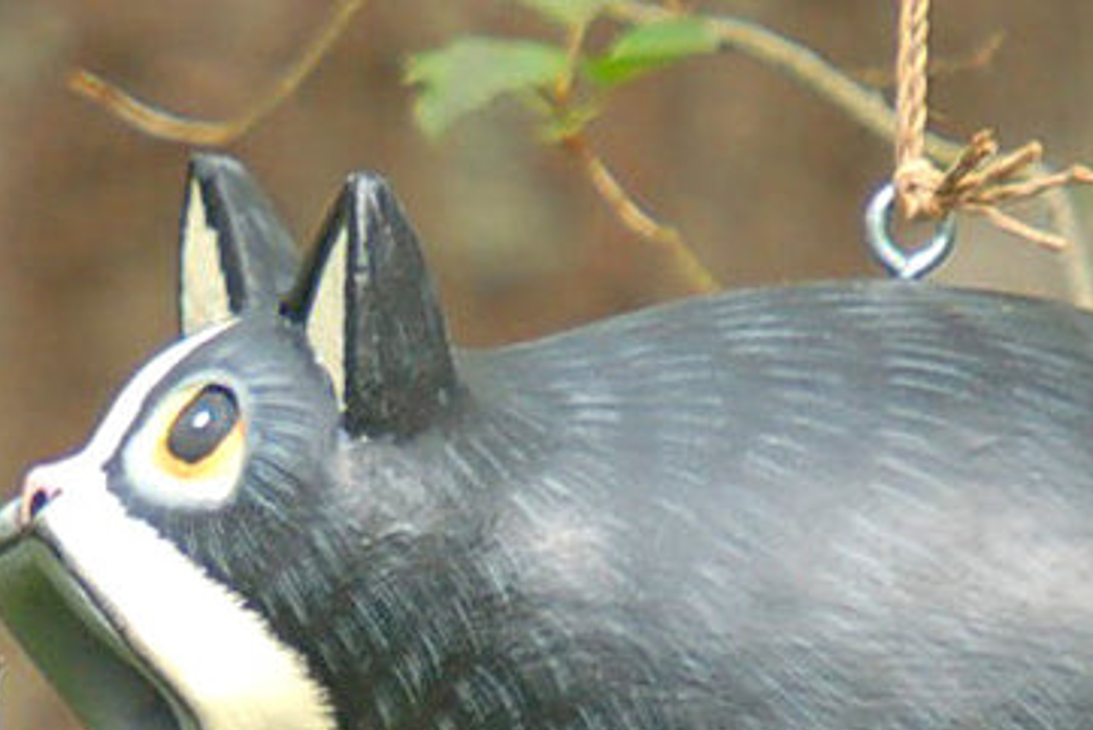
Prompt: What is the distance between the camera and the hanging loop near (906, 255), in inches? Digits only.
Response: 35.8

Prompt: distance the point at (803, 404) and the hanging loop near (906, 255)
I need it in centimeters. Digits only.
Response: 8.7

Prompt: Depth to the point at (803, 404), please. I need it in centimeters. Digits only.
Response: 82.9

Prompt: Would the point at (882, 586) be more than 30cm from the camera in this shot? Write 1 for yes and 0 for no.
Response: 1

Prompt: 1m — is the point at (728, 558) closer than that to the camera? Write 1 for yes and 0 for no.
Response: 1

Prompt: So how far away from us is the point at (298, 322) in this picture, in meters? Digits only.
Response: 0.837

